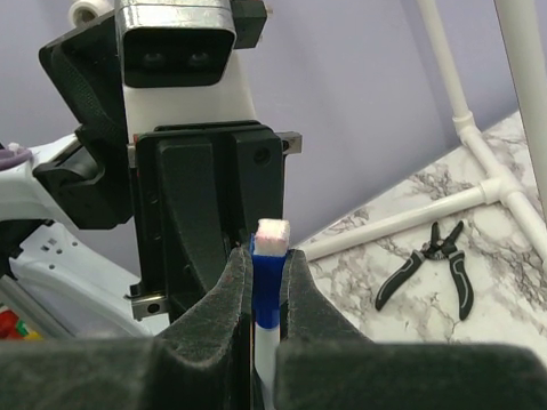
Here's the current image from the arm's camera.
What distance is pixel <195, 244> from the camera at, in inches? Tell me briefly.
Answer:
Seen from the camera, pixel <195, 244> lies at a depth of 7.1 inches.
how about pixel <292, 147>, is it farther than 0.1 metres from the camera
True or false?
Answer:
true
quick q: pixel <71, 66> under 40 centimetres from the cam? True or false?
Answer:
true
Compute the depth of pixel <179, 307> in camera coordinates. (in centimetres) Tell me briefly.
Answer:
From the lens, pixel <179, 307> is about 21.0 centimetres away.
